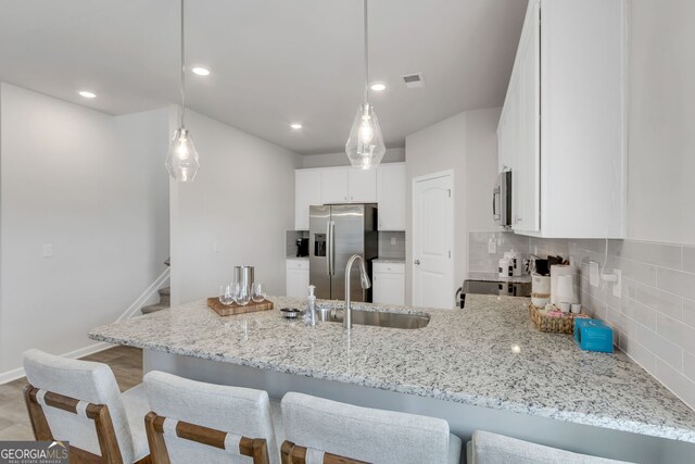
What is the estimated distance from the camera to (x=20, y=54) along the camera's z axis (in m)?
2.53

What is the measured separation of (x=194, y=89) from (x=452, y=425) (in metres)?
3.22

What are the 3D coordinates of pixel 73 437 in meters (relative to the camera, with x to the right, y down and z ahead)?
(-0.96, 0.72, 1.25)

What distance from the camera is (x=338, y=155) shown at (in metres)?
5.83

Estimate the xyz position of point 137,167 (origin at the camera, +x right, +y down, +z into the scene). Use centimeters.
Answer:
(-250, -76, 423)

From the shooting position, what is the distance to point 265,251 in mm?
4980

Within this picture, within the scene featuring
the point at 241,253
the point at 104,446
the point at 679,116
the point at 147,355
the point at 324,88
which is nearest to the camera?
the point at 679,116

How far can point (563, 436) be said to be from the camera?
3.71 ft

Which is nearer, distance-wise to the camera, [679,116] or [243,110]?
[679,116]

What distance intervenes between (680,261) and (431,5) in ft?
5.70

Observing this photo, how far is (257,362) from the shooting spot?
125 cm

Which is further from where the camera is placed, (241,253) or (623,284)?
(241,253)

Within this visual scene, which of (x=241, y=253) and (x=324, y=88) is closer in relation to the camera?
(x=324, y=88)

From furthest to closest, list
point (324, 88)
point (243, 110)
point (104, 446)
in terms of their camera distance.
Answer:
1. point (243, 110)
2. point (324, 88)
3. point (104, 446)

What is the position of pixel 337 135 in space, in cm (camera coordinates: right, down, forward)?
(-14, -129, 472)

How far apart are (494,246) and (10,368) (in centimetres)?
454

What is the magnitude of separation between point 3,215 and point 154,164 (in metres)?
1.68

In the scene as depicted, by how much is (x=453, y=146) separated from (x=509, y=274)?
149cm

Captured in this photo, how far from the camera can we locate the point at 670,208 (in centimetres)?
100

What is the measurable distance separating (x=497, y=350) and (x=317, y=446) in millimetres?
794

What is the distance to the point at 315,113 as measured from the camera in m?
3.82

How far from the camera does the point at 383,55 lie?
2525 millimetres

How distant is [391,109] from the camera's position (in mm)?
3656
